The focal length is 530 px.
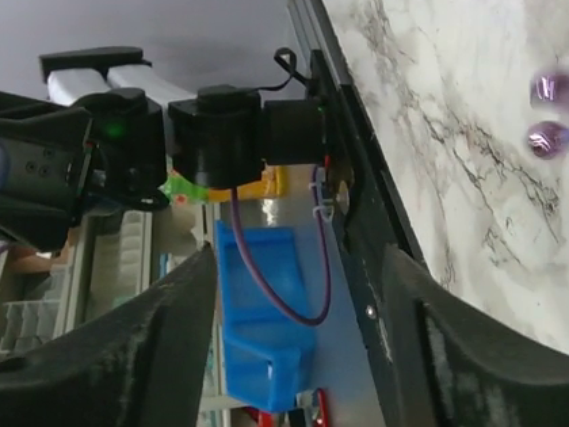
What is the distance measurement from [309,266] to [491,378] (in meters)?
0.639

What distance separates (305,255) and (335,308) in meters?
0.164

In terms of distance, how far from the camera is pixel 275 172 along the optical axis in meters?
0.825

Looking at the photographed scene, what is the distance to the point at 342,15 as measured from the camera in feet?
1.509

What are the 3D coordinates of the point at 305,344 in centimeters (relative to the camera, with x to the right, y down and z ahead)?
(2.8, 17.1, 70.1)

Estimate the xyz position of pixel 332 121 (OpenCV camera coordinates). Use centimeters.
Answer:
(4.4, -8.4, 48.2)

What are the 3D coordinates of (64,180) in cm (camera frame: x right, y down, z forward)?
(-11.3, -1.7, 28.1)

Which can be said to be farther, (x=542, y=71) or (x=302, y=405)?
(x=302, y=405)

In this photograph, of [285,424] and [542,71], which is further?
[285,424]

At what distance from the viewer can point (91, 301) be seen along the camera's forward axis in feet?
8.527

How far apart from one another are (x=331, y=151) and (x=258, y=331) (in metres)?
0.307

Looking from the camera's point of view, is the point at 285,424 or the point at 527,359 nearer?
the point at 527,359

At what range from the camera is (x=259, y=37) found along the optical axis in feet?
2.444

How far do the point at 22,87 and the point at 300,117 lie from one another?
0.482 meters

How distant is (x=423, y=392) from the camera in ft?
0.316

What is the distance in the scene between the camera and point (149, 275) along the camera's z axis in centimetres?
264.2

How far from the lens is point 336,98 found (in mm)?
474

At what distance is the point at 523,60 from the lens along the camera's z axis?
7.80 inches

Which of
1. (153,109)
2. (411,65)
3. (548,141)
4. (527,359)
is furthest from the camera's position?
(153,109)

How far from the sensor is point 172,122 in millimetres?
467

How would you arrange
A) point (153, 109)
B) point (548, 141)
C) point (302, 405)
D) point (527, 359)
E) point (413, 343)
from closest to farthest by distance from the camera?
point (527, 359) < point (413, 343) < point (548, 141) < point (153, 109) < point (302, 405)

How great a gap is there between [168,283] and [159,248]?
104.24 inches

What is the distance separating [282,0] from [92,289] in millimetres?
2223
